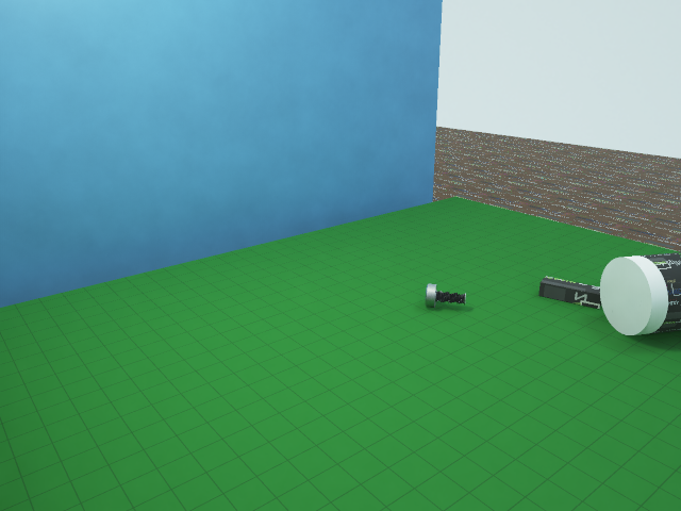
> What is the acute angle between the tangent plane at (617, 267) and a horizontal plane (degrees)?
90
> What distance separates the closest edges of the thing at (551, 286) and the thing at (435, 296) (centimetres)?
8.3
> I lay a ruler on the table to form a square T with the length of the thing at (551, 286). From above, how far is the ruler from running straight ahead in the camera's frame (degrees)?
34
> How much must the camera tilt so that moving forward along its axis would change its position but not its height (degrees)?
20
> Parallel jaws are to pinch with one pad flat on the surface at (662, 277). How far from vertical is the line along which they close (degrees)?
41
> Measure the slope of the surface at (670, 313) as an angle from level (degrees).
86
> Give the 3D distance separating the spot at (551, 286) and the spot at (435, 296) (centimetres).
12.1
